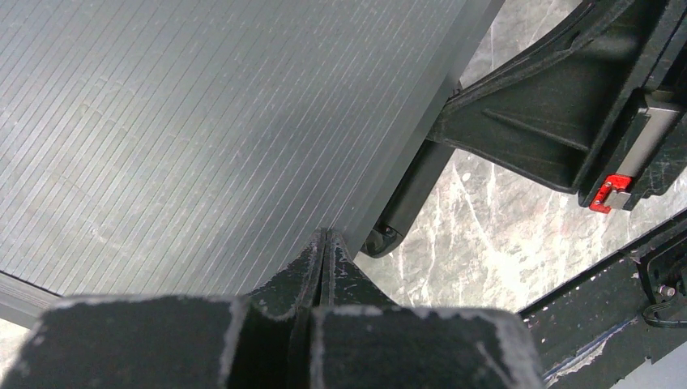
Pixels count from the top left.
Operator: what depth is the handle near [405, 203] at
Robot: 250mm
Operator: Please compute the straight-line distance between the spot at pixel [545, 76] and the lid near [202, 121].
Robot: 141mm
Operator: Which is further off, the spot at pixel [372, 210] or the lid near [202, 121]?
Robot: the spot at pixel [372, 210]
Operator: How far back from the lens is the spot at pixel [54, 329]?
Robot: 32mm
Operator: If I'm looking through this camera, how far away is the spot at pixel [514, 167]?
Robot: 170mm
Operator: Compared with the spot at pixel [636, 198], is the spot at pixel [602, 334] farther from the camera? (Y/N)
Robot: Y
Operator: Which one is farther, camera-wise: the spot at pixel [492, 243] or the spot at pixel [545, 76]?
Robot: the spot at pixel [492, 243]
